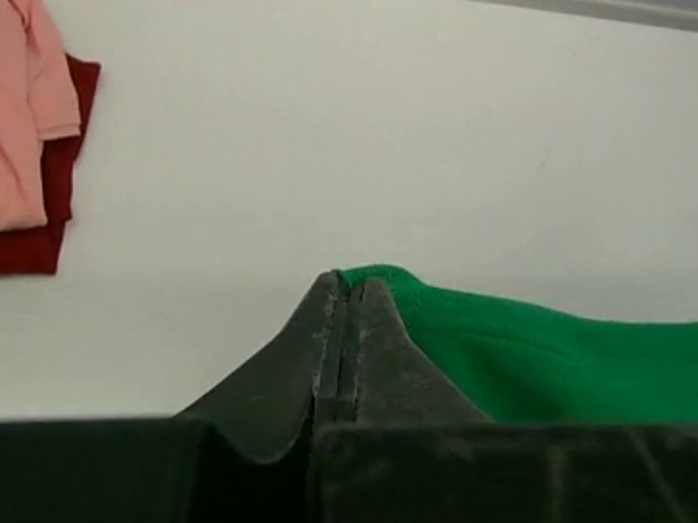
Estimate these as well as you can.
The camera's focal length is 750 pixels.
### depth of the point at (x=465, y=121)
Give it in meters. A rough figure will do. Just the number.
0.70

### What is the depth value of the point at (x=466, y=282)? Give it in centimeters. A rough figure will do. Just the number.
64

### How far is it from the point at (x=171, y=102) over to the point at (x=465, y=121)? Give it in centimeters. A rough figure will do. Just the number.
27

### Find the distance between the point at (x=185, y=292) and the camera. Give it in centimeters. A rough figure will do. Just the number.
58

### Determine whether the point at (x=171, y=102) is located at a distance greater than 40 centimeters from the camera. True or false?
true

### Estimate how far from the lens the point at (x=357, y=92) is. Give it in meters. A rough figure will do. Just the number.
0.68

